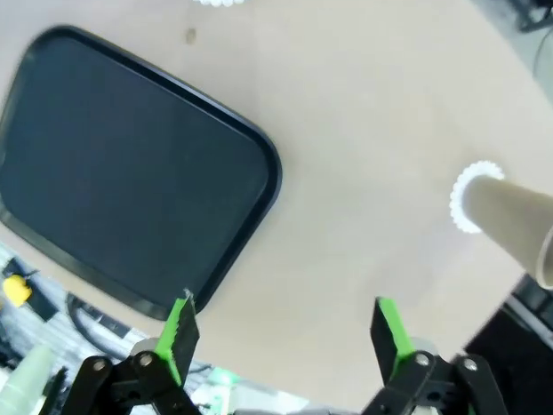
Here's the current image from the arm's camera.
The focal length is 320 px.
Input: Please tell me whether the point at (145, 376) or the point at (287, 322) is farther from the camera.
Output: point at (287, 322)
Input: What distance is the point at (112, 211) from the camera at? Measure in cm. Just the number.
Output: 33.3
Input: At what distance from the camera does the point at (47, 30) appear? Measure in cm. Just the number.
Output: 25.7
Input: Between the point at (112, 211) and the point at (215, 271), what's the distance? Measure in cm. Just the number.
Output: 13.9
